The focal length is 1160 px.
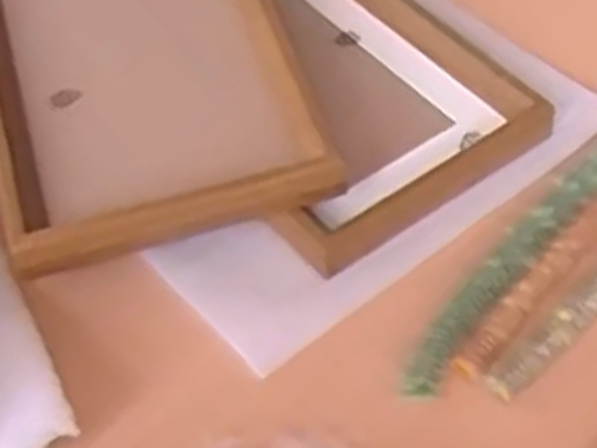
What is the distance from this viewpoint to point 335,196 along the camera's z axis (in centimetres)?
55.3

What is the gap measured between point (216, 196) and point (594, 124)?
0.206m

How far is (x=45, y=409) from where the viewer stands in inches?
18.60

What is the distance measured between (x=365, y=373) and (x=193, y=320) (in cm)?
7.9

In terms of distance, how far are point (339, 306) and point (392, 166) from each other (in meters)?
0.079

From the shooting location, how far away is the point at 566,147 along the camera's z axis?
59.3 cm

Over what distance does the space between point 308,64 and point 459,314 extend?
0.519 ft

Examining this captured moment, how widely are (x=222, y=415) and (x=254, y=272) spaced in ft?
0.238

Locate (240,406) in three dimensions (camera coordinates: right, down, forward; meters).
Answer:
(-0.023, 0.076, 0.496)

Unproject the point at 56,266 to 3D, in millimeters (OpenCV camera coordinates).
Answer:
(-103, 18, 523)

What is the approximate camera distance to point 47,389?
1.578 feet

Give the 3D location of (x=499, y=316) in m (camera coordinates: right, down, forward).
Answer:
(0.089, 0.041, 0.509)

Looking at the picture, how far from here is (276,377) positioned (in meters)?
0.506

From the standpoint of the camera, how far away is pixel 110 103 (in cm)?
58.2

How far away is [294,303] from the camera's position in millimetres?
528

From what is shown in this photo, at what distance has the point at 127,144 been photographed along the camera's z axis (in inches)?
22.08

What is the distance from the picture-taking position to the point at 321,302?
52.9 cm
